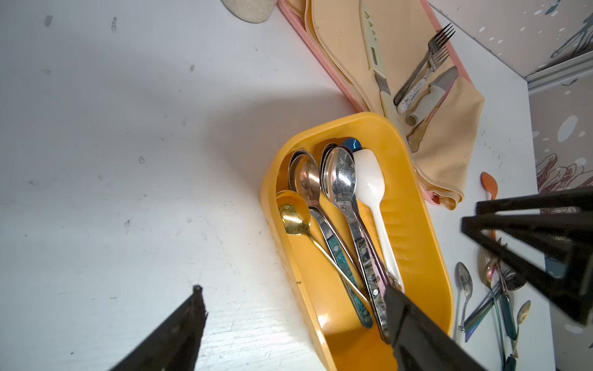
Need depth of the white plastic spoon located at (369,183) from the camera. That's 243mm.
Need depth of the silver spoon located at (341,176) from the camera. That's 225mm.
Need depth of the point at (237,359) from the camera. That's 191mm.
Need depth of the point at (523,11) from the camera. That's 458mm.
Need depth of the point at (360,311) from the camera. That's 241mm.
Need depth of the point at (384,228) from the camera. That's 261mm.
